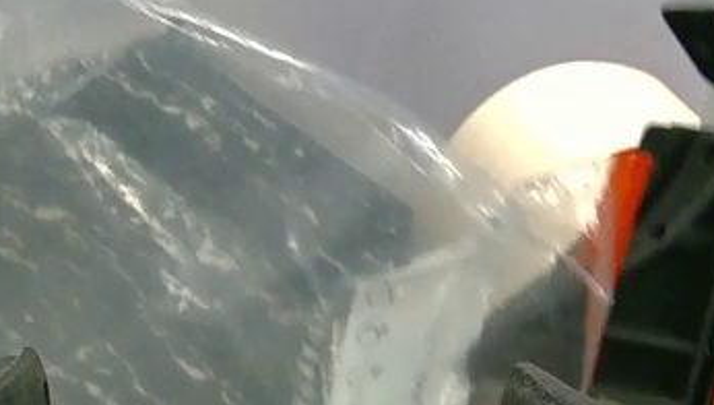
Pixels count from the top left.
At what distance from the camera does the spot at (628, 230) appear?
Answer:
327 mm
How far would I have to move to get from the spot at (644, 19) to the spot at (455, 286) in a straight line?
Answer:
545 mm
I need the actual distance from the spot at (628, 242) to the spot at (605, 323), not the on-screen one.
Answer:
30 mm
